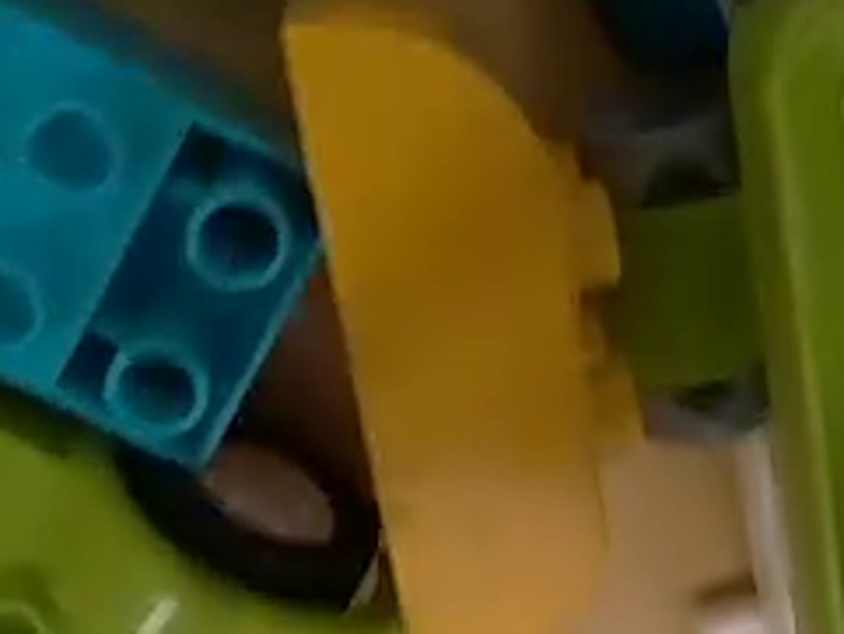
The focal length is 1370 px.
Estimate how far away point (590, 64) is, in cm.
13.9
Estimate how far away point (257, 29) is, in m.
0.137
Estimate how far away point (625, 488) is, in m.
0.153
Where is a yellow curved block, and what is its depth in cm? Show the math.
Pixel: (471, 239)
Edge pixels: (350, 351), (583, 301)
Size in pixels = sqrt((583 - 350)**2 + (351 - 301)**2) = 238 px
Physical size ~ 2.0 cm
Distance = focal length * physical size / size in pixels = 1370 * 2.0 / 238 = 11.5 cm
